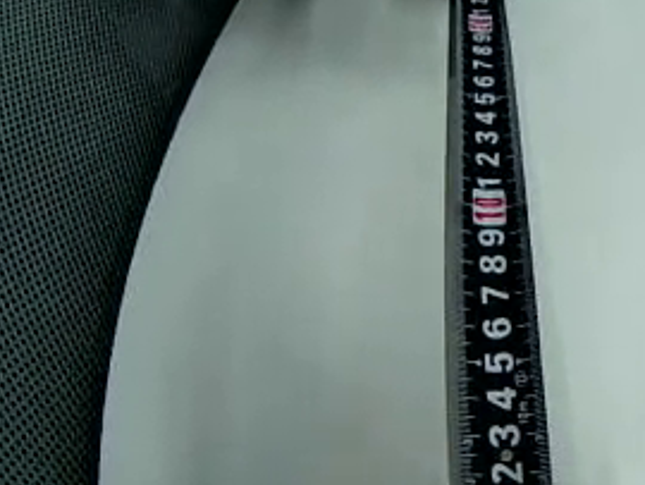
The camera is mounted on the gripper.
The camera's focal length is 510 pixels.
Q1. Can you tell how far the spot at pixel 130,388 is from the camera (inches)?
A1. Looks like 7.3 in.

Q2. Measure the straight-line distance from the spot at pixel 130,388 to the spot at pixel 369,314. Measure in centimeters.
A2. ~10.2 cm

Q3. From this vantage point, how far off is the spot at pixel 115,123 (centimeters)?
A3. Roughly 25.3 cm.

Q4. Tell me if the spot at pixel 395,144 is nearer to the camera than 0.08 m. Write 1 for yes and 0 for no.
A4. 0

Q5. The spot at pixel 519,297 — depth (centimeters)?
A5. Maybe 13.1 cm.

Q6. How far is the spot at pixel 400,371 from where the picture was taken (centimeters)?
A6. Estimated at 14.8 cm.

